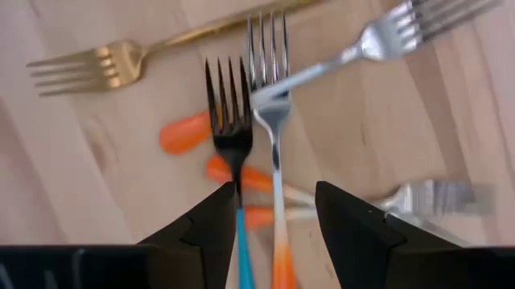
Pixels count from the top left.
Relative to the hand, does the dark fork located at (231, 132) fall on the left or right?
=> Left
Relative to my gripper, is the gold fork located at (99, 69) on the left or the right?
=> Left
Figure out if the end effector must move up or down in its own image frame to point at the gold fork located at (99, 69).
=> Up
